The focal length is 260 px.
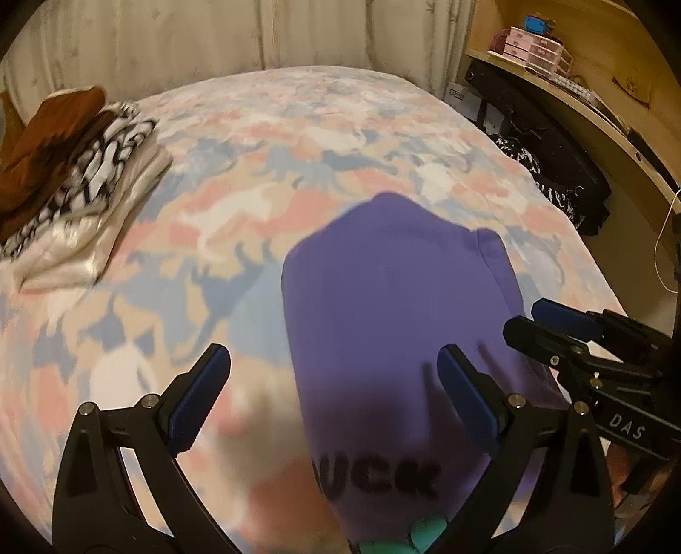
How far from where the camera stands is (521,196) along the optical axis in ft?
1.334

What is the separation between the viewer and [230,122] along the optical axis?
504mm

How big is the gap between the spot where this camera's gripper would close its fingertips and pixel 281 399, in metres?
0.119

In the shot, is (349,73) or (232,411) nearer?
(232,411)

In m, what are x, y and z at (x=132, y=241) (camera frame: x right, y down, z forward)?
(-0.292, -0.042, 0.296)

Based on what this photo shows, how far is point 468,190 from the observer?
0.385m

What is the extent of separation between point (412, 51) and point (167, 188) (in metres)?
1.169

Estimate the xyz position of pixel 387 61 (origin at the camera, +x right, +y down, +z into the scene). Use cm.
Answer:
(24.2, -97.5, 93.0)

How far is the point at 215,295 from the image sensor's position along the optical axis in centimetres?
26.3

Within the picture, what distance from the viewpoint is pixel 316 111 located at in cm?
55.1

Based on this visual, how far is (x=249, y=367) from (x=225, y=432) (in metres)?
0.066

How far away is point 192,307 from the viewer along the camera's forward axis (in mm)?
252

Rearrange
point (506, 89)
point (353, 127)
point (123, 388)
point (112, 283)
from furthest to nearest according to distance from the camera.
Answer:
point (506, 89) > point (353, 127) > point (112, 283) > point (123, 388)

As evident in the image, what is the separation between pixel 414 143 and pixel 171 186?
46.4 centimetres

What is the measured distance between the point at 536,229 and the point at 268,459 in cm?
49.1

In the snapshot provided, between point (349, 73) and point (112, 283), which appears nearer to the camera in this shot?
point (112, 283)

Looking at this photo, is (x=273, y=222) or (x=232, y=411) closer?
(x=232, y=411)

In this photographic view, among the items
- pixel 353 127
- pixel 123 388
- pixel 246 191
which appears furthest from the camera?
pixel 353 127

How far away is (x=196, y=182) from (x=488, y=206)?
47.7 cm

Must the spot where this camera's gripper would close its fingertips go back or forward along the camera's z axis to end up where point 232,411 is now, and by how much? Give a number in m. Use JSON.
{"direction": "forward", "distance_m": 0.066}

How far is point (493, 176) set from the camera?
0.435m

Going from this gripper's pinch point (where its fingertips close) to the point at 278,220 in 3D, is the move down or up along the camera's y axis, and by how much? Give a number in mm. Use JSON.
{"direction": "up", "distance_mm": 101}

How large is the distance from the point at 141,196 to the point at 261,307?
307mm

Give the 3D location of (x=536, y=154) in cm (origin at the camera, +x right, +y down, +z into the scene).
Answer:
(73.3, -42.7, 68.6)

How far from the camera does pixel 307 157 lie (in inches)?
16.42

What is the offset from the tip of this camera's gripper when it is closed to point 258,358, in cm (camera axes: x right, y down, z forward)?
(-7.1, 4.6, 9.8)

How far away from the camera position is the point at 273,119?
50.8cm
